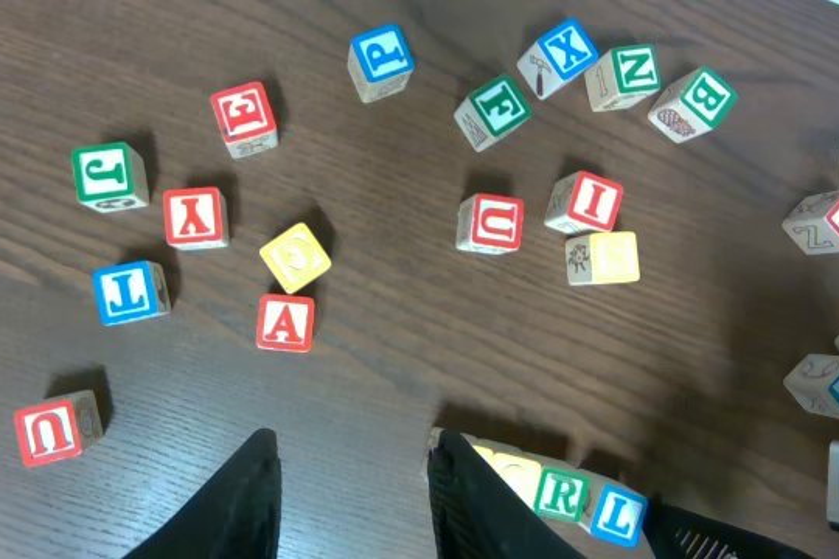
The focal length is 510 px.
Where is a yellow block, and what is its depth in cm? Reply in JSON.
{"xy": [294, 255], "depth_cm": 28.3}
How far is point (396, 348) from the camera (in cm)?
31.6
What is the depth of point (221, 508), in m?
0.07
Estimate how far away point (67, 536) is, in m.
0.29
